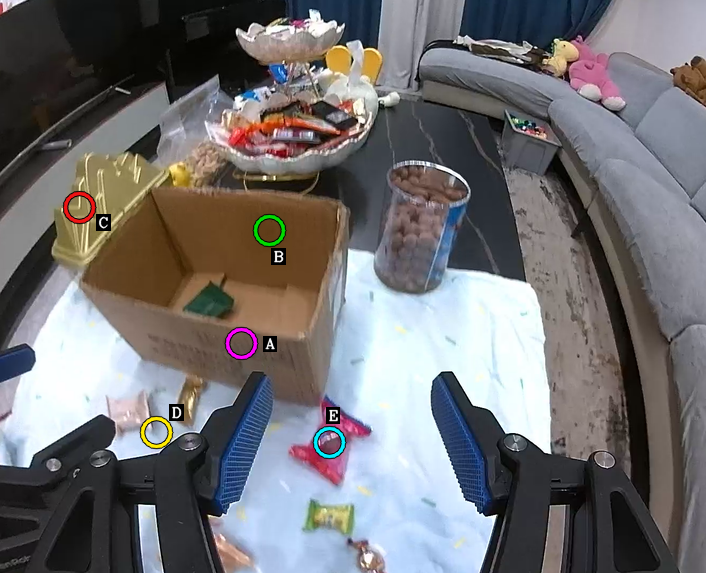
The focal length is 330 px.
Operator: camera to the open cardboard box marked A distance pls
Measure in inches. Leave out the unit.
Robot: 9.0
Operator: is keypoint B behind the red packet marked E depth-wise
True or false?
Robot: true
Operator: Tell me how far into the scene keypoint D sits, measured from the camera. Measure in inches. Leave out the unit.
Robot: 11.5
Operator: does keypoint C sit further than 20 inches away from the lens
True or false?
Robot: false
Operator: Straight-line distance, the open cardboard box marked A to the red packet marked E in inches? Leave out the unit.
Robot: 5.1
